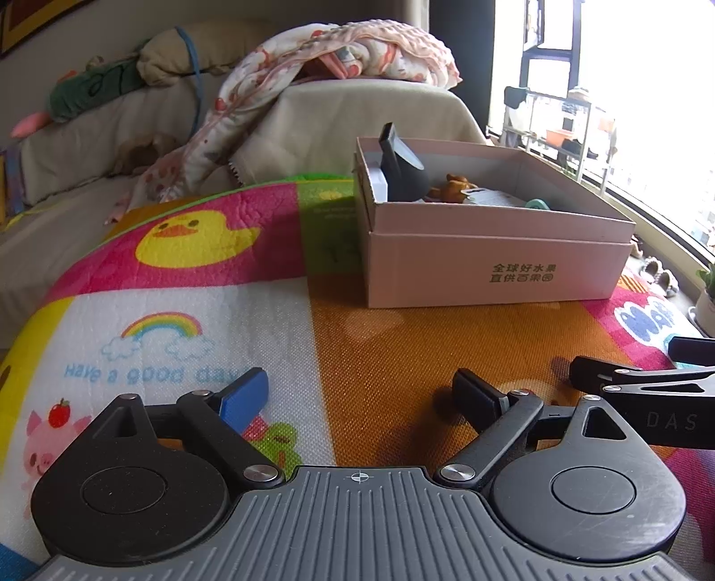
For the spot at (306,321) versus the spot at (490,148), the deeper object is the spot at (490,148).
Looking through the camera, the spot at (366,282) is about 0.206 m away.
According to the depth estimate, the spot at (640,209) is 1.493 m from the camera.
